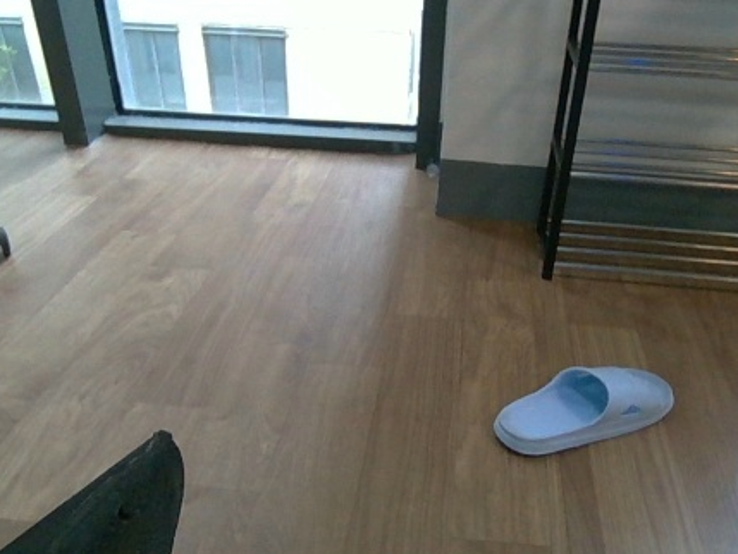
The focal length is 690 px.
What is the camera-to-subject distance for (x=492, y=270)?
46.42 inches

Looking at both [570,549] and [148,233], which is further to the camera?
[148,233]

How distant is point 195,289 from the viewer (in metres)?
1.132

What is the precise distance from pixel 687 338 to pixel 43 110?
1.863 meters

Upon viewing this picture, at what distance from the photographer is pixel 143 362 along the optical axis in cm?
95.7

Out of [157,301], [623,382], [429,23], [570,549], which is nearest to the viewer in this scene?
[570,549]

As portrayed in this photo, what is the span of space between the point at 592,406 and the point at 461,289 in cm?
34.3

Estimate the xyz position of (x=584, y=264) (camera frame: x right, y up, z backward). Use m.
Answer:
(0.376, 0.022, -1.189)

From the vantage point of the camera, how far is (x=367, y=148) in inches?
69.56

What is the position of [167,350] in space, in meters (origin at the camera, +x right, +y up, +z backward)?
(-0.285, -0.105, -0.982)

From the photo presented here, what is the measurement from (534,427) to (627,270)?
0.476m

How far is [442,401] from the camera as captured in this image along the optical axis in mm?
872

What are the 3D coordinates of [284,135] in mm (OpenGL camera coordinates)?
(-218, 368, -1820)

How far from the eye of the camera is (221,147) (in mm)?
1779

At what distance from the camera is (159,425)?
2.759 feet

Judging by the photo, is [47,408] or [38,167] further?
[38,167]

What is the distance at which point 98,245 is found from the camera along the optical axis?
4.216ft

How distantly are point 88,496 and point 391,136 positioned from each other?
1754mm

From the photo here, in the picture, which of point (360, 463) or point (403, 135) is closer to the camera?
point (360, 463)

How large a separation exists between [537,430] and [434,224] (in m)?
0.623

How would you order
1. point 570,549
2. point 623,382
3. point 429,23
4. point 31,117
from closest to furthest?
1. point 570,549
2. point 623,382
3. point 429,23
4. point 31,117

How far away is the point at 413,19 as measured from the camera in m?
1.862

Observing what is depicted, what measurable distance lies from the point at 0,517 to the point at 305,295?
1.765 feet
